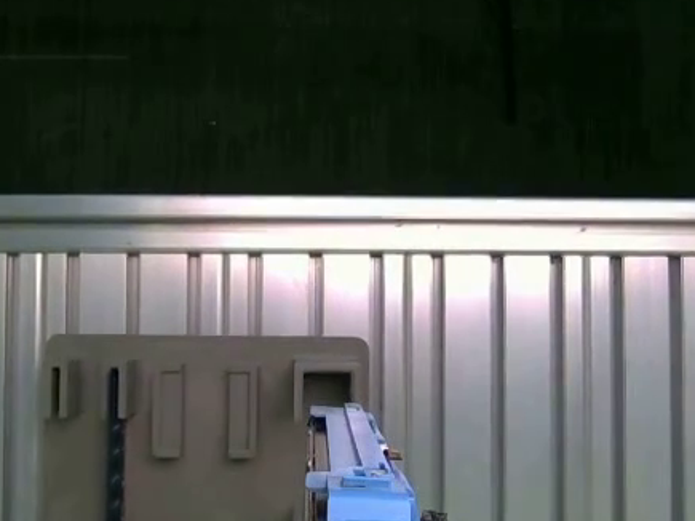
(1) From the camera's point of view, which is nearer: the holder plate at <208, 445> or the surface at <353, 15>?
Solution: holder plate at <208, 445>
